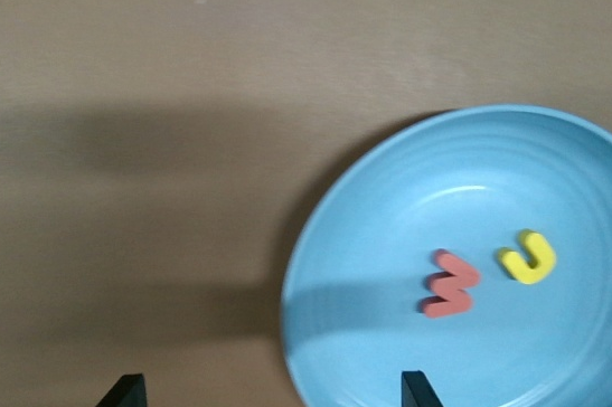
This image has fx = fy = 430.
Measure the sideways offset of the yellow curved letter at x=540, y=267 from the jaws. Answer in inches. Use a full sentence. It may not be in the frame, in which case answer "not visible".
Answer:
The lateral shift required before the jaws line up with the yellow curved letter at x=540, y=267 is 5.2 inches to the right.
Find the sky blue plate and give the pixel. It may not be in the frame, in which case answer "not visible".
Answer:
x=480, y=287
